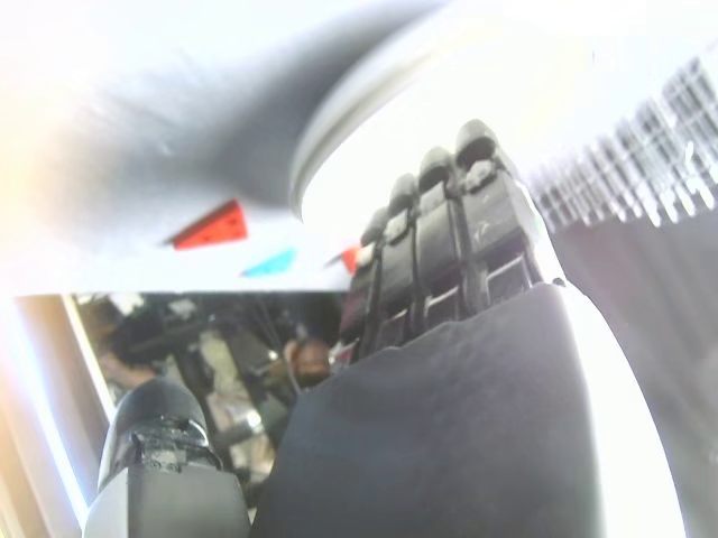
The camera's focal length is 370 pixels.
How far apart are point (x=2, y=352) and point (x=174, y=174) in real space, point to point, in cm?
I'd say 40.3 cm.
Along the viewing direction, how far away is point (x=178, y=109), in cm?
Approximately 14.6 cm.
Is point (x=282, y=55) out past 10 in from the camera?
no
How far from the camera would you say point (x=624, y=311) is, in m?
I'd estimate 0.849 m.
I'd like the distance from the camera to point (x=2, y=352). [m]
I'd estimate 0.394 m.
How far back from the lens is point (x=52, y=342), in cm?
Point (x=52, y=342) sits about 44.6 cm away.
